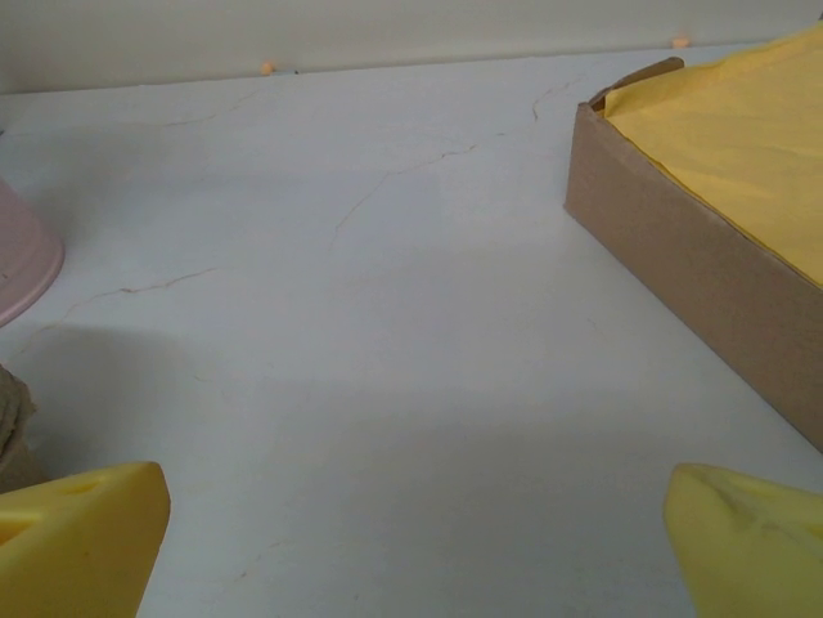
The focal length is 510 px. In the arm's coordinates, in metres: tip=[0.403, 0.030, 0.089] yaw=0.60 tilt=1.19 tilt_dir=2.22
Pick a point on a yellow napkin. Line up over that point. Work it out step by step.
Yellow napkin: at (733, 125)
Where the gripper would land: (447, 587)
Gap right in the image ≈ 0.120 m
Gap up in the image ≈ 0.145 m
Image right, in the arm's axes = (cos(yaw), sin(yaw)) = (cos(0.60), sin(0.60)) = (0.825, 0.565)
Image up, in the arm's axes = (-sin(yaw), cos(yaw)) = (-0.565, 0.825)
Move = gap right × image right + gap up × image up = 0.120 × (0.825, 0.565) + 0.145 × (-0.565, 0.825) = (0.017, 0.187) m
Target = tip + move = (0.403, 0.030) + (0.017, 0.187) = (0.420, 0.217) m
Distance to move = √(0.017² + 0.187²) = 0.188 m
Already lined up (within 0.02 m)? 0.188 ≥ 0.02, so no
